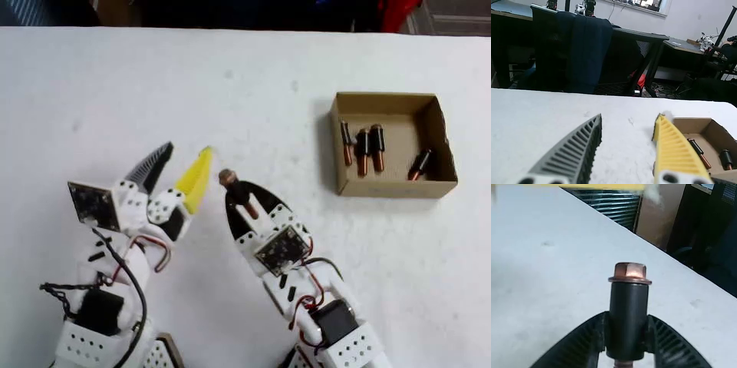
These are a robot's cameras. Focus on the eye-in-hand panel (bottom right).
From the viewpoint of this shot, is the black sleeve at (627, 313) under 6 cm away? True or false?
False.
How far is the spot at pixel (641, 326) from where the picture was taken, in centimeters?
12.1 cm, roughly.
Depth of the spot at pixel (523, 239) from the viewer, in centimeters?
Depth: 39.8 cm.
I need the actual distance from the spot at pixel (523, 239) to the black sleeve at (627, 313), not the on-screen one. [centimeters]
32.3 cm
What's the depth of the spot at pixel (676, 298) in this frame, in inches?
Roughly 15.0 in from the viewpoint.
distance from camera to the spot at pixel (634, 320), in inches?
I'd say 4.7 in.
